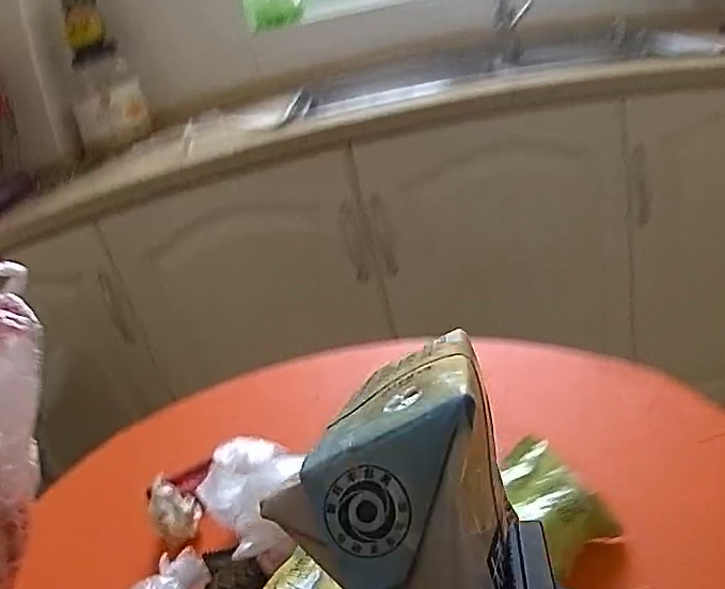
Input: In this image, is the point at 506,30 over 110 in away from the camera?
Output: No.
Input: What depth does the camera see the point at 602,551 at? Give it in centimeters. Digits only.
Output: 27.1
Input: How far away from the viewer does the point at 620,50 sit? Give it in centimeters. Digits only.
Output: 102.5
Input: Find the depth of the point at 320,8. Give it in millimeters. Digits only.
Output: 1313
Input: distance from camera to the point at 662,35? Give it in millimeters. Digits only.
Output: 1145
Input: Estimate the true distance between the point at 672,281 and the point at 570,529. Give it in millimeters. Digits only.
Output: 835
